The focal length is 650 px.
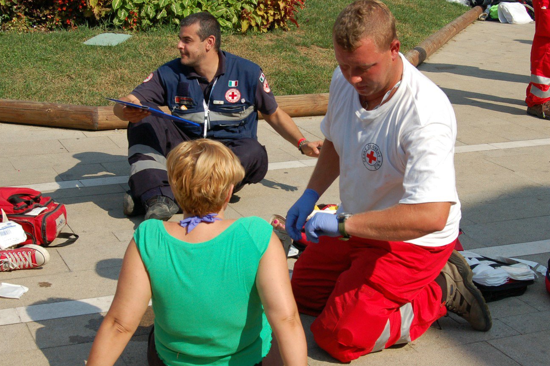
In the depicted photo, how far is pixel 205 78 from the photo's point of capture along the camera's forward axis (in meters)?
4.56

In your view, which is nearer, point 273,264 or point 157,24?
point 273,264

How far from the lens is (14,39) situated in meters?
8.08

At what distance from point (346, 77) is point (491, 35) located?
9.54 metres

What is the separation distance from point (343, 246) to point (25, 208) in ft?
6.47

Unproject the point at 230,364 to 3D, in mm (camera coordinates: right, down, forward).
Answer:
(-170, 698, 2526)

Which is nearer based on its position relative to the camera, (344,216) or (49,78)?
(344,216)

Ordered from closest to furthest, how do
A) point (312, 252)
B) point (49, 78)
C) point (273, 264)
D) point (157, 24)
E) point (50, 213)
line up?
point (273, 264) → point (312, 252) → point (50, 213) → point (49, 78) → point (157, 24)

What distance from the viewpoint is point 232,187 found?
7.71 ft

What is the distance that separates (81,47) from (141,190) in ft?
14.0

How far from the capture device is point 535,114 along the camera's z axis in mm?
6780

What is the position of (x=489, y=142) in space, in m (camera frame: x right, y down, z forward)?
(1.98, -0.37, 6.03)

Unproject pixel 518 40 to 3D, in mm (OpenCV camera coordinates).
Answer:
(4065, -2385, 10875)

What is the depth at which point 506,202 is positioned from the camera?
15.4 feet

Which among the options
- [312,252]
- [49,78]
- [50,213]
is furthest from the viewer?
[49,78]

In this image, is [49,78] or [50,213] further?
[49,78]

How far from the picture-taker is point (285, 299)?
2299 millimetres

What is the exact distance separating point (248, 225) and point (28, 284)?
169cm

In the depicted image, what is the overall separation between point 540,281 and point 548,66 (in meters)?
3.52

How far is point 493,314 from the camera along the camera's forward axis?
3297 millimetres

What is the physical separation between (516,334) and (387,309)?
0.72m

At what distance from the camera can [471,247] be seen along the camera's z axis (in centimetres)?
399

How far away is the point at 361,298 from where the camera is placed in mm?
2833
